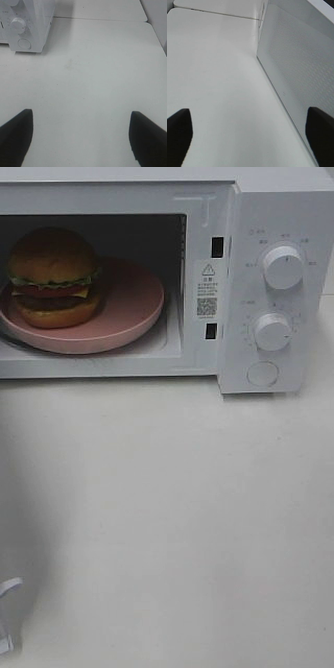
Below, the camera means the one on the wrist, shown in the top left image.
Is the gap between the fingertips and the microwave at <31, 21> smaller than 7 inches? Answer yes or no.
No.
